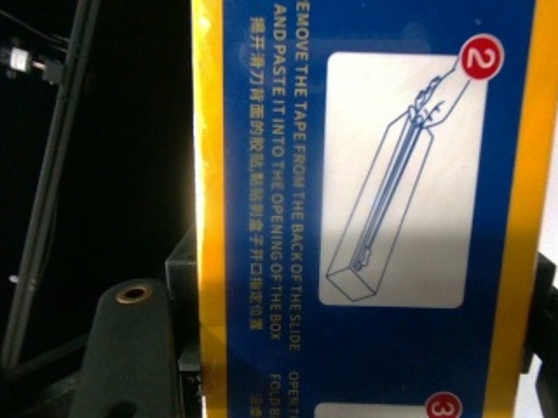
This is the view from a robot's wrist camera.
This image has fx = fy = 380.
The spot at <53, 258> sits forty inches from the camera.
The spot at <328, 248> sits three inches from the camera.
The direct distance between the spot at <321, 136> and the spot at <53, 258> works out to forty-four inches.
